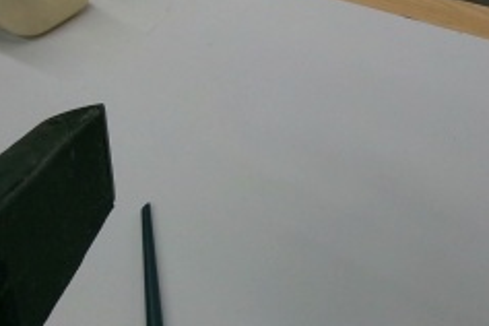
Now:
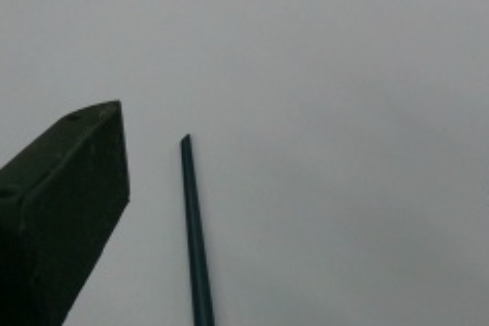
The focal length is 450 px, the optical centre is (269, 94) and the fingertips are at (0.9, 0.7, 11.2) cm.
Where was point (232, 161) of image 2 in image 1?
[189, 224]
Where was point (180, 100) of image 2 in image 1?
[143, 174]
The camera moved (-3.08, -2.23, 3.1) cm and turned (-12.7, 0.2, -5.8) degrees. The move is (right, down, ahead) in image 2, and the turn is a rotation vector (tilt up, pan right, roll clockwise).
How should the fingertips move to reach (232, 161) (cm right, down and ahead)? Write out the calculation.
In image 1: (189, 224)
Lens distortion: small
With the camera's turn undone = (189, 224) rotated by (12.7, -0.2, 5.8) degrees = (183, 113)
Shift in x = 183 − 232 = -49 px
Pixels from centre = 183 − 269 = -86 px
Depth = (focal length × move right − pixels from centre × move ahead) ÷ shift = (450 × (-3.08) − (-86) × 3.1) ÷ (-49) = (-1386 − (-266.6)) ÷ (-49) = -1119.4 ÷ (-49) = 22.8 cm
Right of the camera = (x − centre x) × depth ÷ focal length = (232 − 269) × 22.8 ÷ 450 = -1.9 cm
Down from the camera = (y − centre y) × depth ÷ focal length = (161 − 94) × 22.8 ÷ 450 = 3.4 cm
From the fingertips = (right, down, depth) − fingertips = (-1.9, 3.4, 22.8) − (0.9, 0.7, 11.2) = (-2.8, 2.7, 11.6) cm
Between the fingers? no
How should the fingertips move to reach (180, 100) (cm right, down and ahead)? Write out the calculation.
In image 1: (143, 174)
Lens distortion: small
With the camera's turn undone = (143, 174) rotated by (12.7, -0.2, 5.8) degrees = (140, 61)
Shift in x = 140 − 180 = -40 px
Pixels from centre = 140 − 269 = -129 px
Depth = (focal length × move right − pixels from centre × move ahead) ÷ shift = (450 × (-3.08) − (-129) × 3.1) ÷ (-40) = (-1386 − (-399.9)) ÷ (-40) = -986.1 ÷ (-40) = 24.7 cm
Right of the camera = (x − centre x) × depth ÷ focal length = (180 − 269) × 24.7 ÷ 450 = -4.9 cm
Down from the camera = (y − centre y) × depth ÷ focal length = (100 − 94) × 24.7 ÷ 450 = 0.3 cm
From the fingertips = (right, down, depth) − fingertips = (-4.9, 0.3, 24.7) − (0.9, 0.7, 11.2) = (-5.8, -0.4, 13.5) cm
Between the fingers? no
